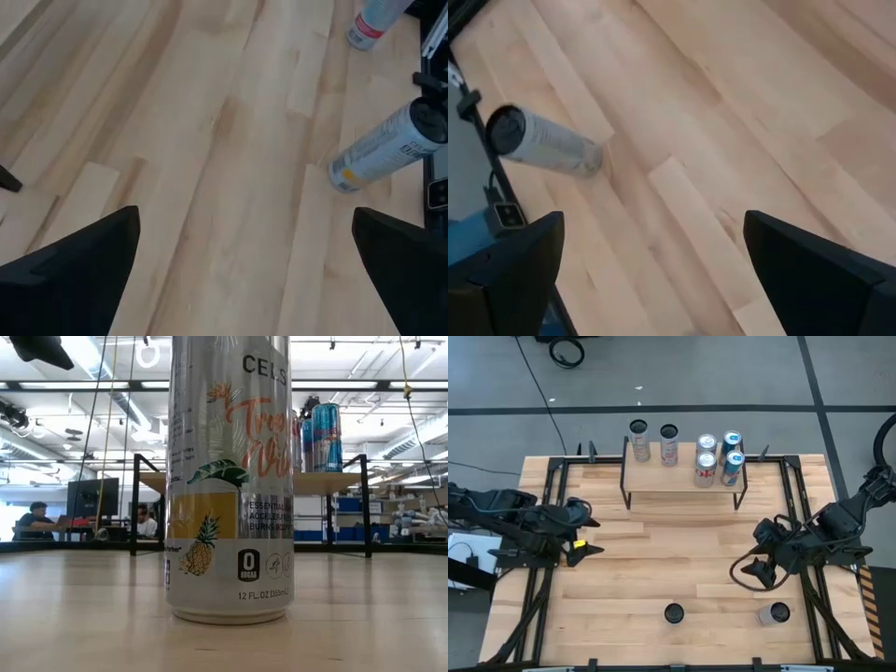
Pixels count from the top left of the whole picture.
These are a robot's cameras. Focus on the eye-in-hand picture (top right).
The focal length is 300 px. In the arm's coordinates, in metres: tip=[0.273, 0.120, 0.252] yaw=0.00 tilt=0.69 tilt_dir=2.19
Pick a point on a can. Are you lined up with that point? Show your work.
Can: at (543, 141)
Going straight down, the gripper lands at: (739, 225)
Offset right in the image ≈ -0.177 m
Offset up in the image ≈ 0.086 m
Image right, in the arm's axes = (cos(yaw), sin(yaw)) = (cos(0.00), sin(0.00)) = (1.000, 0.000)
Image up, in the arm's axes = (-sin(yaw), cos(yaw)) = (0.000, 1.000)
Move = offset right × image right + offset up × image up = -0.177 × (1.000, 0.000) + 0.086 × (0.000, 1.000) = (-0.177, 0.086) m
Goal = tip + move = (0.273, 0.120) + (-0.177, 0.086) = (0.096, 0.206) m
Distance to move = √((-0.177)² + 0.086²) = 0.197 m
Lined up (within 0.02 m)? 0.197 ≥ 0.02, so no
